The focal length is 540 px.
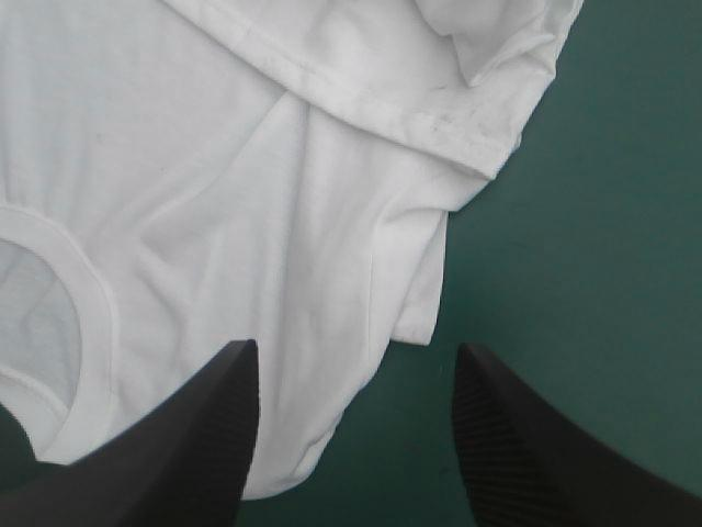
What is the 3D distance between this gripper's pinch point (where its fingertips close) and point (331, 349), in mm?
176

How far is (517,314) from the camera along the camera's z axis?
28.6cm

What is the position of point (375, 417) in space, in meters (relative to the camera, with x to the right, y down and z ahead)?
(0.014, 0.098, 0.295)

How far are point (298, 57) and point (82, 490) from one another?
26.8cm

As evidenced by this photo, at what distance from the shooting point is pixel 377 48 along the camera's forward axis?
0.297m

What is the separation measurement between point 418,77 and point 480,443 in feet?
0.759

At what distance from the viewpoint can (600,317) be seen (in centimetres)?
27.9

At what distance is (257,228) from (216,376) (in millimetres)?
211

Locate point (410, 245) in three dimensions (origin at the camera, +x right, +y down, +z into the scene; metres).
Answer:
(0.033, 0.004, 0.292)

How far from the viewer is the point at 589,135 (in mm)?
282

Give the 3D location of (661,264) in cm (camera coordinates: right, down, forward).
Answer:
(15.6, 1.3, 27.4)

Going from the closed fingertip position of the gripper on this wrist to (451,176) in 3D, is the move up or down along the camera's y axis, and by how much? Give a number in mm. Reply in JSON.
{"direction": "up", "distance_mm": 65}

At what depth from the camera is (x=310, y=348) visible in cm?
29.9

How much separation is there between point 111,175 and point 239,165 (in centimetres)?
7.8

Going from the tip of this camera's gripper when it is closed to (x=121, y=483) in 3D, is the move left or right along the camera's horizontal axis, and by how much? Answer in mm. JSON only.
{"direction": "left", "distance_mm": 30}

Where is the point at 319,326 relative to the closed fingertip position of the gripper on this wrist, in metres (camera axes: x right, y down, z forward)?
(-0.018, 0.017, 0.175)

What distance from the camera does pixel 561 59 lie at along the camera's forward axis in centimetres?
28.6

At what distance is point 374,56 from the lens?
297mm

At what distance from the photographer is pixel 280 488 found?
300 millimetres

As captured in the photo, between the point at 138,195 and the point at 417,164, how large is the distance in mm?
162

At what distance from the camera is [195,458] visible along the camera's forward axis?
0.079m

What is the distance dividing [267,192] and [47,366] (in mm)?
169
